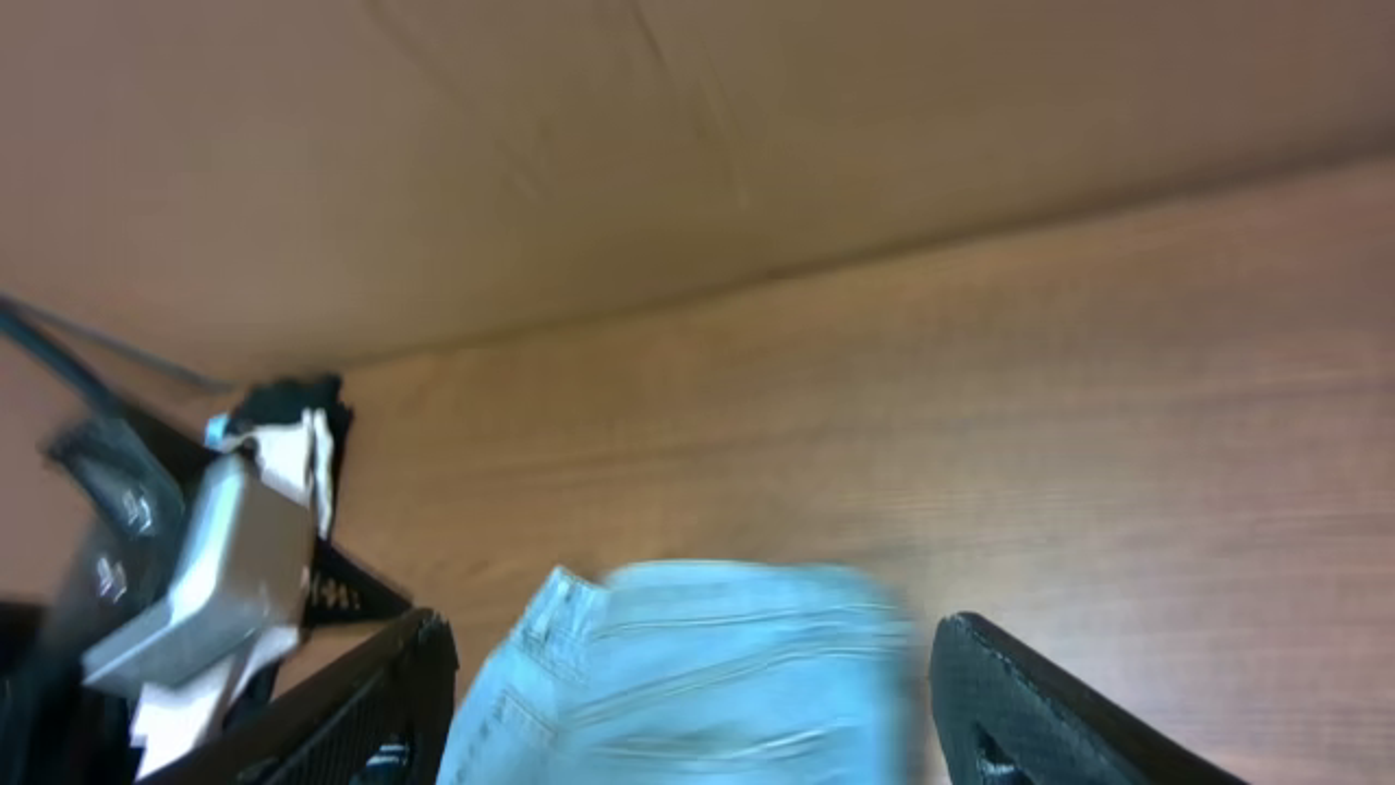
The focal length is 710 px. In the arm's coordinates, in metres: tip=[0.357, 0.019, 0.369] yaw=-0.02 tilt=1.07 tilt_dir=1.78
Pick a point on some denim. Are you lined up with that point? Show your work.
Denim: at (787, 711)
Where the gripper would land if lowered straight down: below the picture
Error right in the picture ≈ -0.074 m
Error up in the picture ≈ 0.046 m
Picture right, in the arm's axes = (cos(yaw), sin(yaw)) = (cos(-0.02), sin(-0.02)) = (1.000, -0.020)
Picture up, in the arm's axes = (-sin(yaw), cos(yaw)) = (0.020, 1.000)
Move = error right × picture right + error up × picture up = -0.074 × (1.000, -0.020) + 0.046 × (0.020, 1.000) = (-0.073, 0.047) m
New position = tip + move = (0.357, 0.019) + (-0.073, 0.047) = (0.284, 0.066) m
Distance to move = √((-0.073)² + 0.047²) = 0.087 m
Lined up (within 0.02 m)? 0.087 ≥ 0.02, so no
